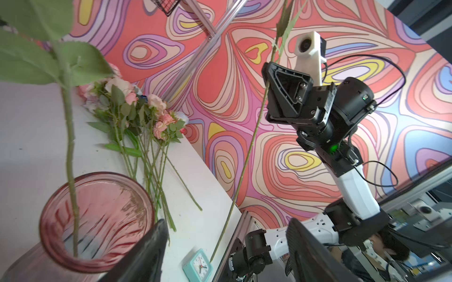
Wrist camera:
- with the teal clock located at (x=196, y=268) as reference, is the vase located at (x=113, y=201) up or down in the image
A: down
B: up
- B
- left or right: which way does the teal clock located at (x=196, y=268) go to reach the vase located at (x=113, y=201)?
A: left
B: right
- A
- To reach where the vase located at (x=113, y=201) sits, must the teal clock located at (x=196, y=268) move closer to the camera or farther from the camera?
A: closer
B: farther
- A
